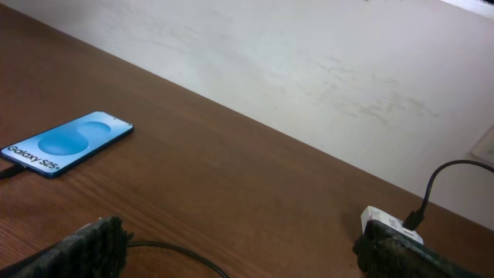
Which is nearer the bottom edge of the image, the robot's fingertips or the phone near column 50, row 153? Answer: The robot's fingertips are closer to the bottom edge than the phone near column 50, row 153.
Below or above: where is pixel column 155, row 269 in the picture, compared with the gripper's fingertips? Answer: In the picture, pixel column 155, row 269 is below the gripper's fingertips.
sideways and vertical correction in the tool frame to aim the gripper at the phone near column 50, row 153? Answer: Shift 24.6 centimeters left and 7.6 centimeters down.
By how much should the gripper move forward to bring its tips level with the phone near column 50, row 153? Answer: 20.3 centimeters along the approach axis.
